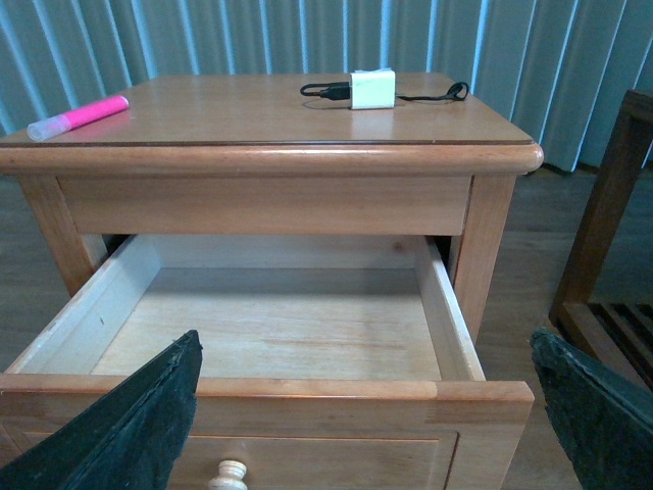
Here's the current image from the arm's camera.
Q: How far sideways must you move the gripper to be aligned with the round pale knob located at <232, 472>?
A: Left: 70mm.
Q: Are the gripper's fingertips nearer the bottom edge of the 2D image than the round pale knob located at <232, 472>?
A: No.
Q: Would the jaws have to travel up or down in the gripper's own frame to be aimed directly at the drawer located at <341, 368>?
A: Down.
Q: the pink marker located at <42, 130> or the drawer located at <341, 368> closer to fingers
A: The drawer.
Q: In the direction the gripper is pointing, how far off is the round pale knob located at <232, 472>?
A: 78mm.
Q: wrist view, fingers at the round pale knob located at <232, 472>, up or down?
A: Down.
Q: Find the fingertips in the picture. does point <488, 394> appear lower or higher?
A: Lower.
